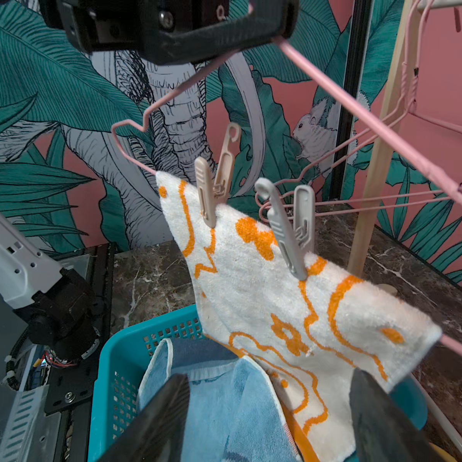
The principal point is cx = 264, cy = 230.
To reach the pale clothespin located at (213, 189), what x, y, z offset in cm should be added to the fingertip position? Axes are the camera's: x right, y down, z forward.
[-4.3, -8.6, 11.4]
